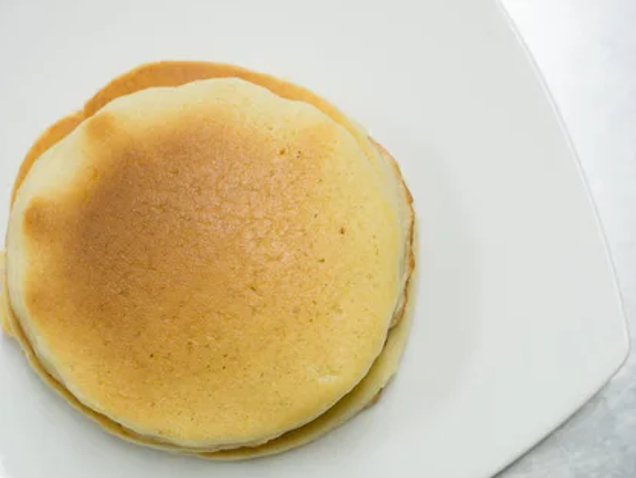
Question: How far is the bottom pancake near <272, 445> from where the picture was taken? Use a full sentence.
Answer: The depth at the bottom pancake near <272, 445> is 417 millimeters.

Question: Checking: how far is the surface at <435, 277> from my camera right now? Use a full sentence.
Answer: From the viewpoint of this photo, the surface at <435, 277> is 438 millimeters away.

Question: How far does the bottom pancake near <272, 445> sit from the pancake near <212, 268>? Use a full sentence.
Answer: The pancake near <212, 268> and the bottom pancake near <272, 445> sit about 63 millimeters from each other.

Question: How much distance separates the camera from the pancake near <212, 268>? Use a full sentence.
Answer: The range from the camera to the pancake near <212, 268> is 397 millimeters.

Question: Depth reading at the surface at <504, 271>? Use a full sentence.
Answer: The distance between the lens and the surface at <504, 271> is 435 millimeters.

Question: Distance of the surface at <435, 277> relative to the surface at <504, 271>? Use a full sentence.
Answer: A straight line from the surface at <504, 271> to the surface at <435, 277> would be 23 millimeters long.

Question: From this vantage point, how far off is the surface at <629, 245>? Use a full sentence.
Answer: The surface at <629, 245> appears at a camera distance of 489 millimeters.

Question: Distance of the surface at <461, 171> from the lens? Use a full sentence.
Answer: In this image, the depth of the surface at <461, 171> is roughly 440 millimeters.

